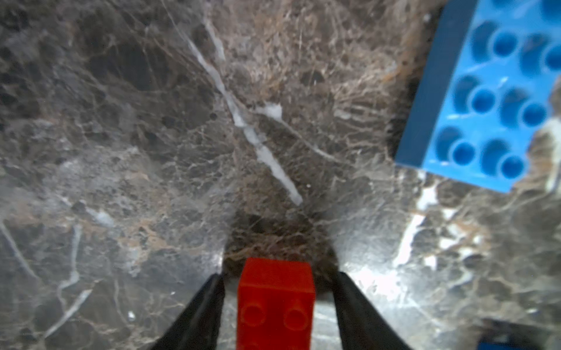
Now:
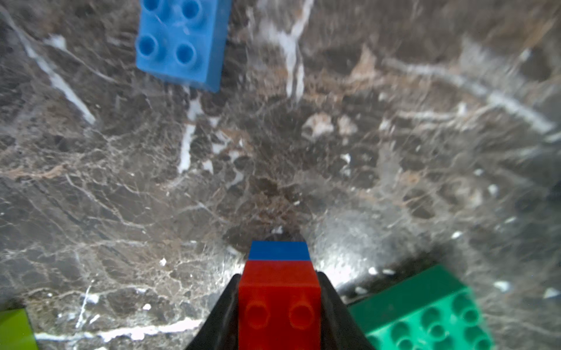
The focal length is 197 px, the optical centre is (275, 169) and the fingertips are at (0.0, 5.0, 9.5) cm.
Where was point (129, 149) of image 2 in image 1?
[338, 236]
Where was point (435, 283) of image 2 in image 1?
out of view
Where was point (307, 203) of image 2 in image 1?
[546, 312]
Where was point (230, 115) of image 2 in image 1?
[470, 208]
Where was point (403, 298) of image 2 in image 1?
out of view
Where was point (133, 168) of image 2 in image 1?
[338, 257]
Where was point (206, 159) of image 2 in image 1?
[430, 254]
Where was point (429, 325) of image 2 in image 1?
out of view
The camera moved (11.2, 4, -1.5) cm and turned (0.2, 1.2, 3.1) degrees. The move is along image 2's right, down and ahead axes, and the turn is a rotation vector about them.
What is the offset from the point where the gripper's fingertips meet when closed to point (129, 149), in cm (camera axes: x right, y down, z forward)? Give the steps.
Same point in image 1: (338, 236)
Lens distortion: small
Corrected for the turn = (338, 236) rotated by (-0.2, -1.2, -3.1) degrees = (337, 233)
Disparity in x = 337 - 129 = 208 px
Pixels from centre = 337 - 275 = 62 px
Depth = (focal length * move right - pixels from centre * move ahead) / disparity = (197 * 11.2 - 62 * (-1.5)) / 208 = (2206.4 - (-93)) / 208 = 2299.4 / 208 = 11.1 cm
Right of the camera = (x - centre x) * depth / focal length = (129 - 275) * 11.1 / 197 = -8.2 cm
Down from the camera = (y - centre y) * depth / focal length = (149 - 169) * 11.1 / 197 = -1.1 cm
From the fingertips = (right, down, depth) - fingertips = (-8.2, -1.1, 11.1) - (0.0, 5.0, 9.5) = (-8.2, -6.1, 1.6) cm
Between the fingers? no
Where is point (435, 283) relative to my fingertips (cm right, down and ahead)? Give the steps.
Same point in image 1: out of view, so can't triangulate
Depth ≈ 10.4 cm
Right of the camera ≈ 8.5 cm
Down from the camera ≈ 5.7 cm
From the fingertips = (right, down, depth) - fingertips = (8.5, 5.7, 10.4) - (0.0, 5.0, 9.5) = (8.5, 0.7, 0.9) cm
Between the fingers? no
